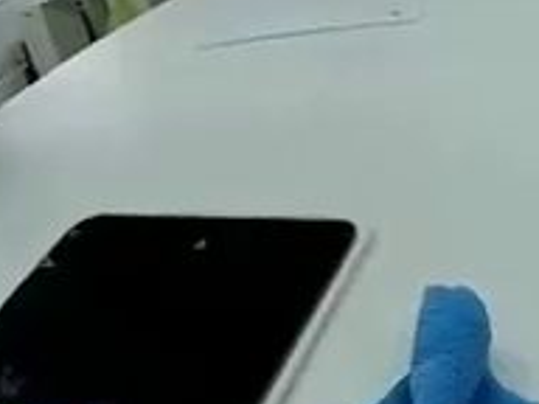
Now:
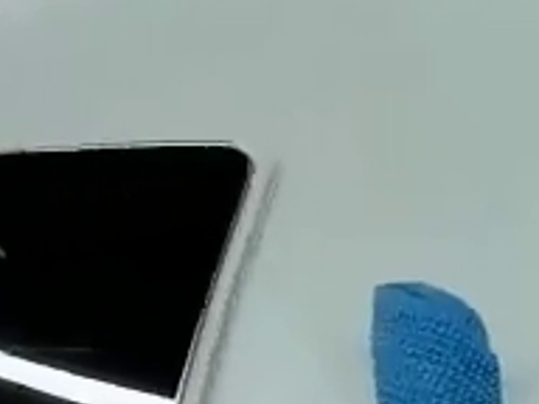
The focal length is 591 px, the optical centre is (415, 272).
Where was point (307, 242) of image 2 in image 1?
[385, 277]
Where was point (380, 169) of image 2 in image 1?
[438, 240]
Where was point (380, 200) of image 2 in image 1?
[436, 256]
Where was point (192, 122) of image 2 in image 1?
[314, 209]
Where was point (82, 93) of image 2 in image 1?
[232, 187]
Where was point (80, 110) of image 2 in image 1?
[230, 197]
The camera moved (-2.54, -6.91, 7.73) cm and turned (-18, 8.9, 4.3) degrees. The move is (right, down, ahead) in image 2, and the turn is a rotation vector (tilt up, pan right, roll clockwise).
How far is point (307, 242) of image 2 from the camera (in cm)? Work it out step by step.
Match in image 1: (385, 277)
Lens distortion: small
With the camera's turn undone = (385, 277) rotated by (18, -8.9, -4.3) degrees = (280, 89)
Disparity in y = 89 - 242 = -153 px
Pixels from centre = 89 - 272 = -183 px
Depth = (focal length · move down - pixels from centre · move ahead) / disparity = (591 · (-6.91) - (-183) · 7.73) / (-153) = (-4083.81 - (-1414.59)) / (-153) = -2669.22 / (-153) = 17.4 cm
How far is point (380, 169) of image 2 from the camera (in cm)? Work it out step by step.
Match in image 1: (438, 240)
Lens distortion: small
With the camera's turn undone = (438, 240) rotated by (18, -8.9, -4.3) degrees = (333, 45)
Disparity in y = 45 - 169 = -124 px
Pixels from centre = 45 - 272 = -227 px
Depth = (focal length · move down - pixels from centre · move ahead) / disparity = (591 · (-6.91) - (-227) · 7.73) / (-124) = (-4083.81 - (-1754.71)) / (-124) = -2329.1 / (-124) = 18.8 cm
